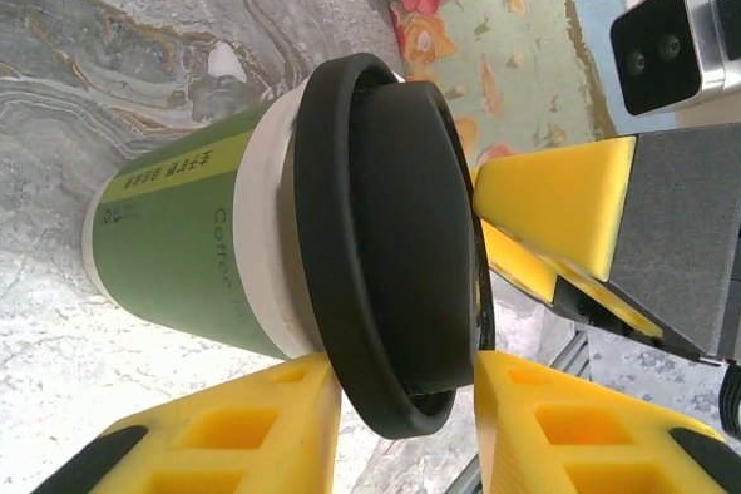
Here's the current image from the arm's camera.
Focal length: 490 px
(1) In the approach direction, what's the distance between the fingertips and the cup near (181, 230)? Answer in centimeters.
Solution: Close to 3.5cm.
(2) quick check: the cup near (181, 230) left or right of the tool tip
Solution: That's left.
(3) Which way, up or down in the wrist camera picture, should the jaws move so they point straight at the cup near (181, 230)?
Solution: It's up.
